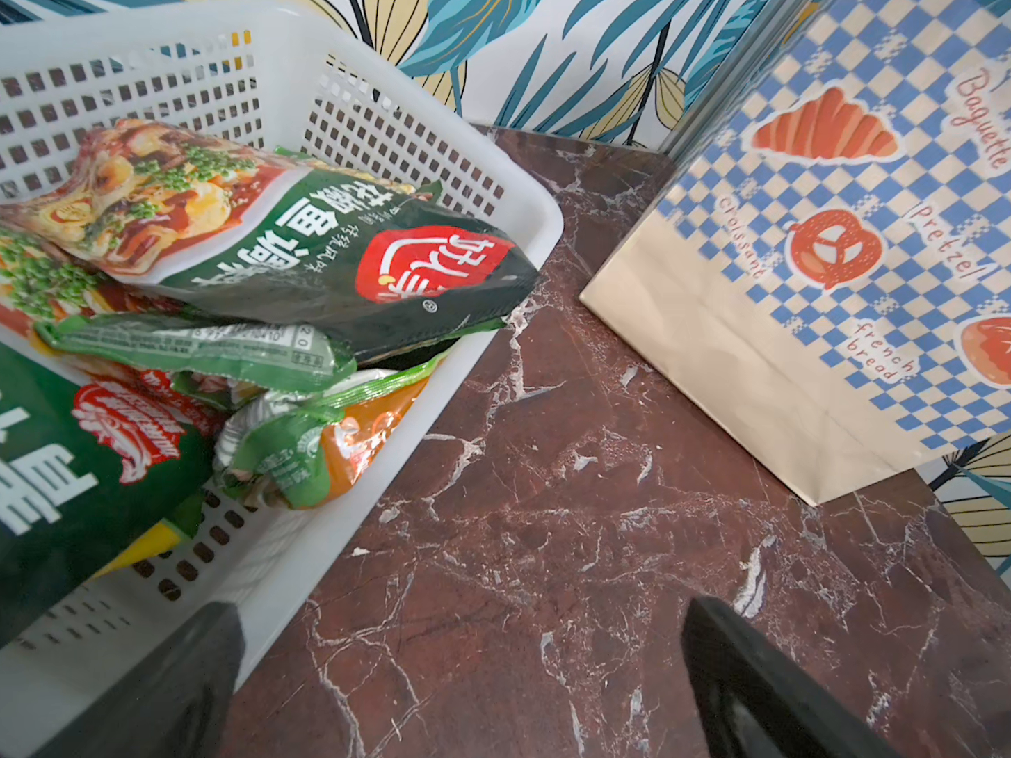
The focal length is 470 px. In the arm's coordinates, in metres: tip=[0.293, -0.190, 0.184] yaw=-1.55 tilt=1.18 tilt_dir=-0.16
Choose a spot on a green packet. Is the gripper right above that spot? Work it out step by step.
Green packet: at (293, 359)
Going straight down, the gripper lands at: (312, 694)
Offset right in the picture ≈ -0.045 m
Offset up in the picture ≈ 0.073 m
Picture right, in the arm's axes = (cos(yaw), sin(yaw)) = (cos(-1.55), sin(-1.55)) = (0.021, -1.000)
Picture up, in the arm's axes = (-sin(yaw), cos(yaw)) = (1.000, 0.021)
Move = offset right * picture right + offset up * picture up = -0.045 * (0.021, -1.000) + 0.073 * (1.000, 0.021) = (0.072, 0.047) m
Goal = tip + move = (0.293, -0.190) + (0.072, 0.047) = (0.365, -0.143) m
Length of the move = sqrt(0.072^2 + 0.047^2) = 0.086 m
Lined up (within 0.02 m)? 0.086 >= 0.02, so no
